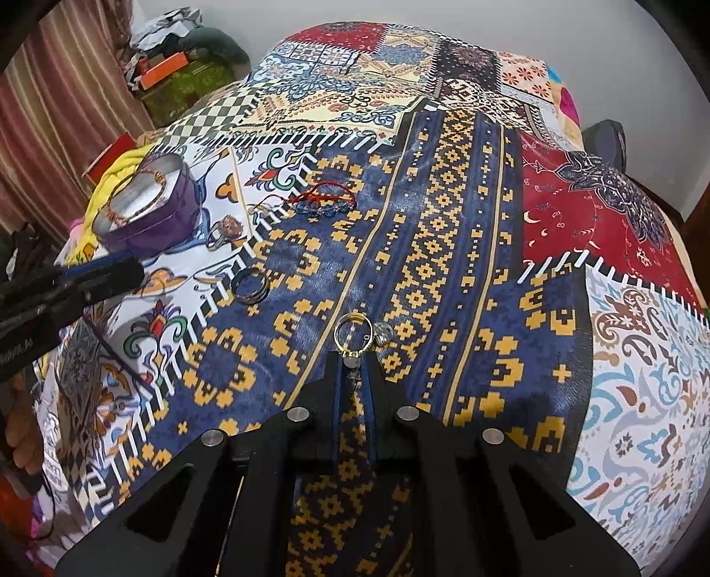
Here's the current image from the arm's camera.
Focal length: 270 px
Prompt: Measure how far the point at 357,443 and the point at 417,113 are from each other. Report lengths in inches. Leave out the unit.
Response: 8.4

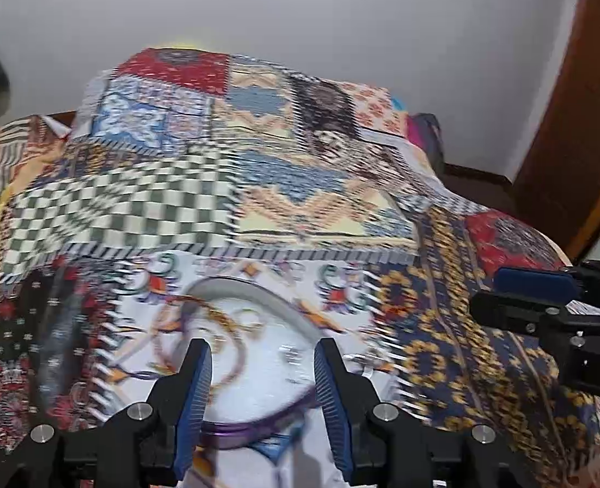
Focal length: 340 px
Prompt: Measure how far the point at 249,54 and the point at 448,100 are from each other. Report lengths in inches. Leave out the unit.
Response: 41.8

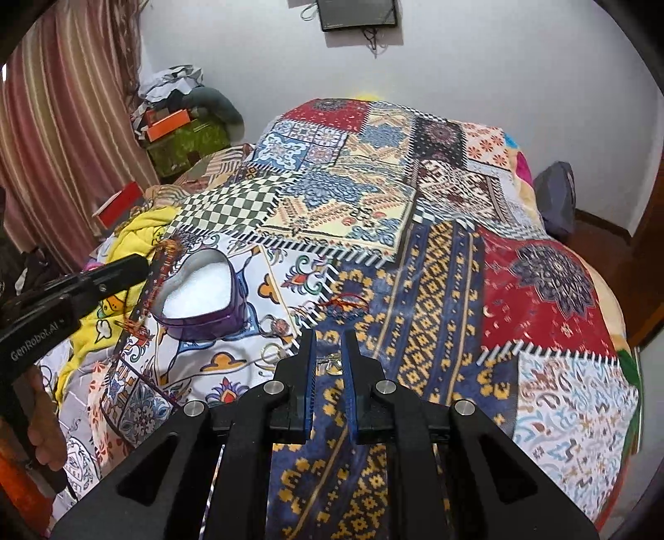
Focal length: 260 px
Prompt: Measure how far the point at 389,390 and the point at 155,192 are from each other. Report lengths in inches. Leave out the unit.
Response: 44.4

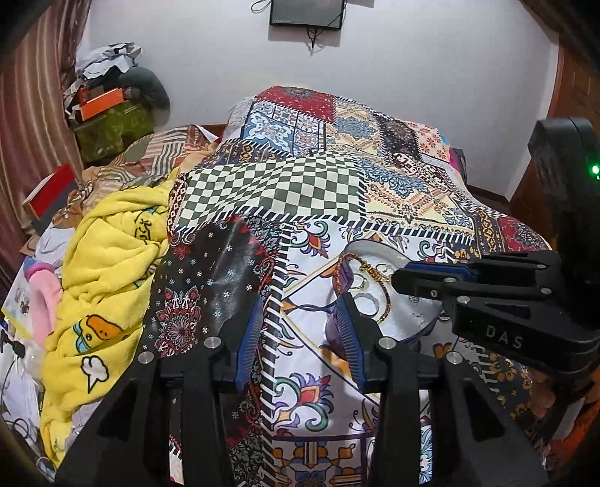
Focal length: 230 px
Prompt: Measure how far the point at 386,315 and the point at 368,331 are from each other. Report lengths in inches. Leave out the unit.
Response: 3.0

